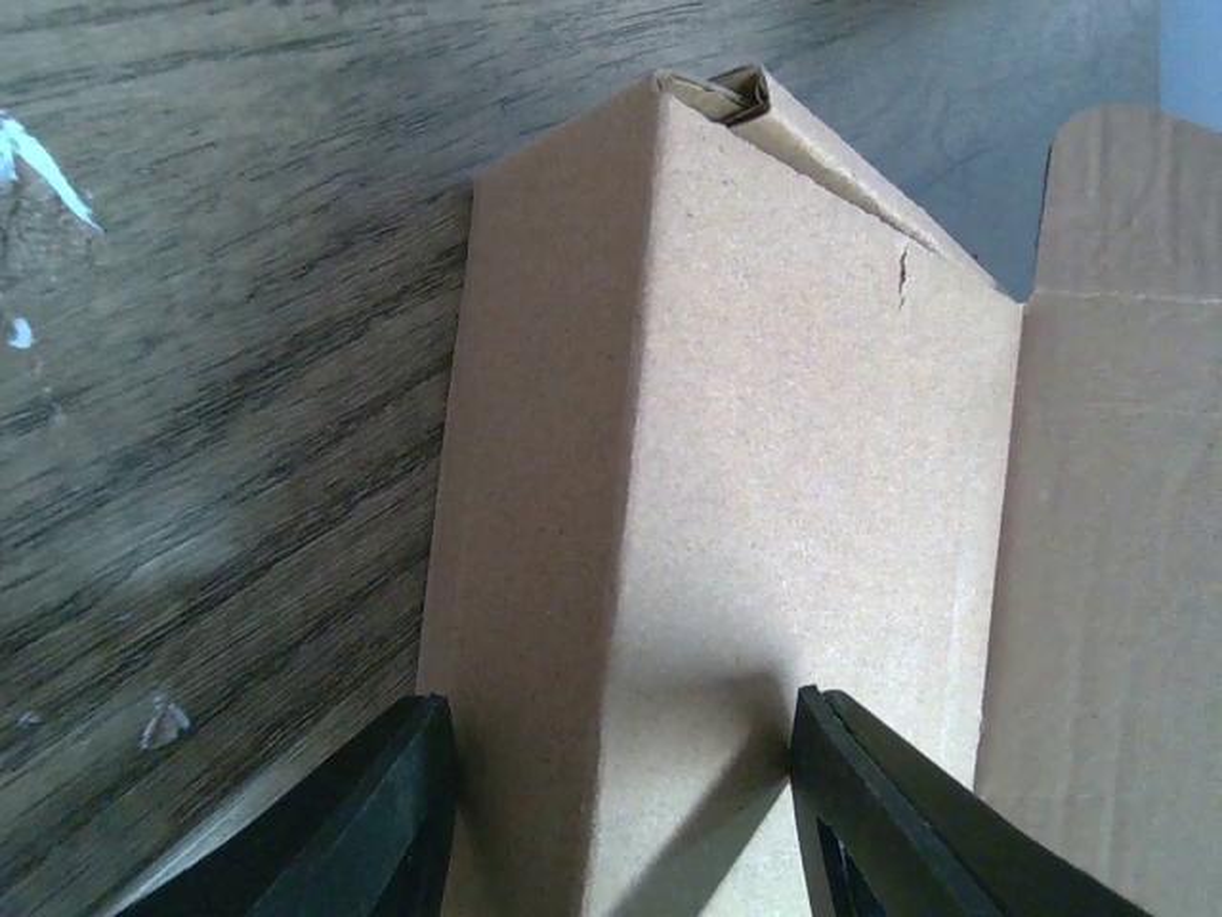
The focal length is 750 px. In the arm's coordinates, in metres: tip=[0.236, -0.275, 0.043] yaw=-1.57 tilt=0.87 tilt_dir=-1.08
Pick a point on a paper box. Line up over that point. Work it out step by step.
Paper box: pixel (728, 428)
Going straight down, the gripper lands at: (623, 737)
Offset right in the image ~ 0.002 m
Offset up in the image ~ 0.039 m
Image right, in the arm's axes = (cos(yaw), sin(yaw)) = (cos(-1.57), sin(-1.57)) = (0.001, -1.000)
Image up, in the arm's axes = (-sin(yaw), cos(yaw)) = (1.000, 0.001)
Move = offset right * image right + offset up * image up = 0.002 * (0.001, -1.000) + 0.039 * (1.000, 0.001) = (0.039, -0.002) m
Goal = tip + move = (0.236, -0.275) + (0.039, -0.002) = (0.275, -0.277) m
Distance to move = sqrt(0.039**2 + (-0.002)**2) = 0.039 m
Already lined up (within 0.02 m)? 0.039 >= 0.02, so no
